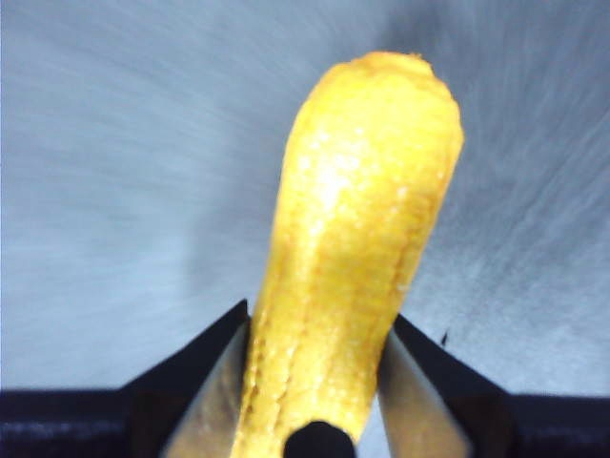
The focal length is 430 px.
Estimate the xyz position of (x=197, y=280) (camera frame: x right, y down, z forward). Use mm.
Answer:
(-45, 20, 167)

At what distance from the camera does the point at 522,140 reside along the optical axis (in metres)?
0.16

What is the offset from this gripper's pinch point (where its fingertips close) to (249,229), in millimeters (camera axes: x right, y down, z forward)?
(-25, -29, 40)

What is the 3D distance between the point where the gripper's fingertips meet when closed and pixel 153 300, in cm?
7.7

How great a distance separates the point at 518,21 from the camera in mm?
152

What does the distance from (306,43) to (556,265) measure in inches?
4.97

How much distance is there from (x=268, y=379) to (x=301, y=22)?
0.12 metres

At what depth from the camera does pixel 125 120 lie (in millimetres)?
156

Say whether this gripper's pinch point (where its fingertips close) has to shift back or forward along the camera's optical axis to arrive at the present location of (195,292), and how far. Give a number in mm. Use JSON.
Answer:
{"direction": "forward", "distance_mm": 44}

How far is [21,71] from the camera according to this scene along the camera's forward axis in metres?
0.15

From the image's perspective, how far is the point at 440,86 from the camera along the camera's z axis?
3.77 inches

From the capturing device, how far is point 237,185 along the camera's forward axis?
0.16 metres

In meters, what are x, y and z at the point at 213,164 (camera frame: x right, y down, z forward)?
(-0.037, -0.023, 0.159)

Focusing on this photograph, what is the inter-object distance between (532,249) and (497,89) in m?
0.06

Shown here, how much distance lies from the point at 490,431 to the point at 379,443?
0.12 meters

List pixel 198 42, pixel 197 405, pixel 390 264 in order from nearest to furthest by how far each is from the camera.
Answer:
pixel 197 405
pixel 390 264
pixel 198 42

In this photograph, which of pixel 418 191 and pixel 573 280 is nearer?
pixel 418 191

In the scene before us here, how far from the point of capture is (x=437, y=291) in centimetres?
16.9

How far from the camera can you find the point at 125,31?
0.15 meters

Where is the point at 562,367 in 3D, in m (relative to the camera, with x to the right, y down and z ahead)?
(0.101, 0.057, 0.175)

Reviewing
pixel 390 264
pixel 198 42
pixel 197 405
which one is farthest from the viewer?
pixel 198 42

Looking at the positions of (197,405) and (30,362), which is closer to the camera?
(197,405)

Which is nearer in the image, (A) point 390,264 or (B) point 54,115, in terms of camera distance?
(A) point 390,264

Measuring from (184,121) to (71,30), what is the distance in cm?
4.9

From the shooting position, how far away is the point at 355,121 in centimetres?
9.1

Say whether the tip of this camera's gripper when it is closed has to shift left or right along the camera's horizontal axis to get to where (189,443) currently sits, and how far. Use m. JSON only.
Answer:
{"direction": "left", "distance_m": 0.022}
